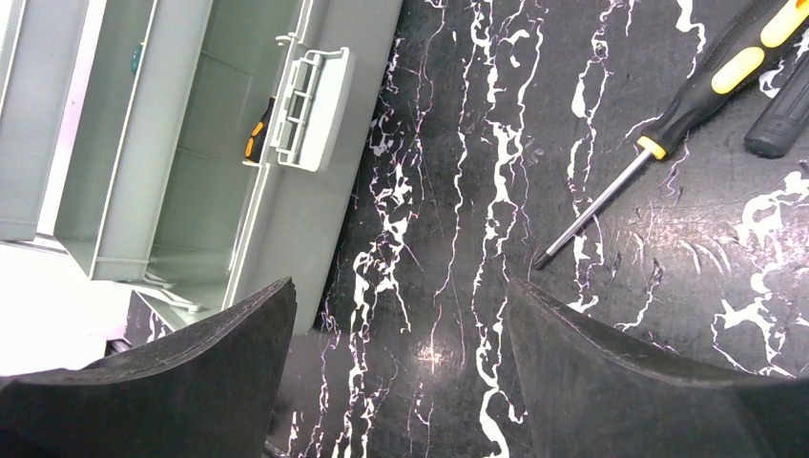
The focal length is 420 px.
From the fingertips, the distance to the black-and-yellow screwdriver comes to 8.5 inches.
